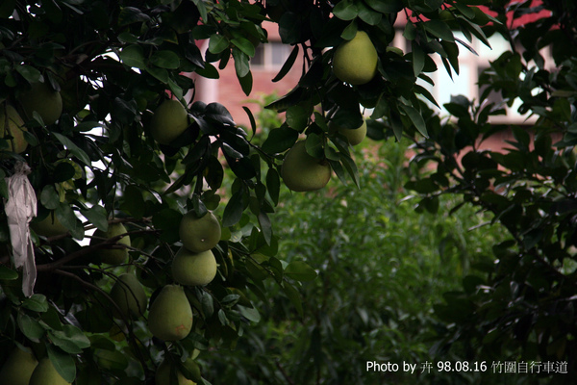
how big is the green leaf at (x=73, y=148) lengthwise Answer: The object referred to as the green leaf at (x=73, y=148) is roughly 0.122 metres long.
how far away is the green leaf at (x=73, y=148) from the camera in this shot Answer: The camera sees the green leaf at (x=73, y=148) at a depth of 2.510 metres.
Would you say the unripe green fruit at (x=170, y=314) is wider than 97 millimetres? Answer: Yes.
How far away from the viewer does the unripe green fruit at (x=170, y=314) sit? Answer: From the lens, the unripe green fruit at (x=170, y=314) is about 2.987 metres away.
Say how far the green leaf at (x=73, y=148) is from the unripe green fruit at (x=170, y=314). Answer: Measured point to point, the green leaf at (x=73, y=148) and the unripe green fruit at (x=170, y=314) are 0.687 metres apart.
